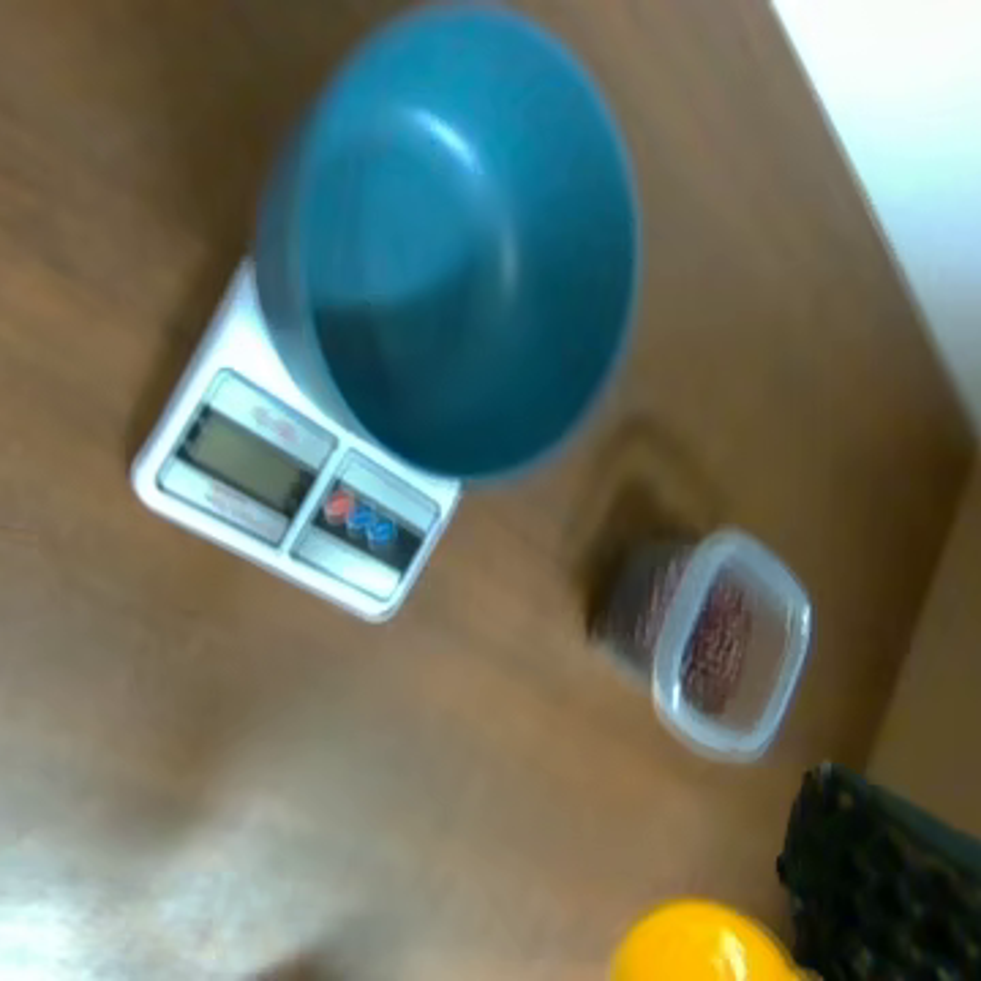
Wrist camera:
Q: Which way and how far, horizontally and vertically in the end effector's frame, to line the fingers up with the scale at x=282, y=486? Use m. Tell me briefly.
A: Move 0.046 metres to the left and 0.094 metres down.
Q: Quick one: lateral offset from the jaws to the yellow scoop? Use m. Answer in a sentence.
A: The side offset from the fingertips to the yellow scoop works out to 0.117 metres to the right.
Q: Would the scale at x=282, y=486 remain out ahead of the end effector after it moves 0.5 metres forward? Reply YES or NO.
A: NO.
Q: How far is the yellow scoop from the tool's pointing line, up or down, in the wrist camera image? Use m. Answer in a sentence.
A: To bring the jaws onto the yellow scoop vertically in the wrist view, the gripper should travel 0.232 metres down.
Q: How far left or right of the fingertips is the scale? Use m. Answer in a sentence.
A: The arm's lateral step to align the jaws with the scale is 0.046 metres to the left.
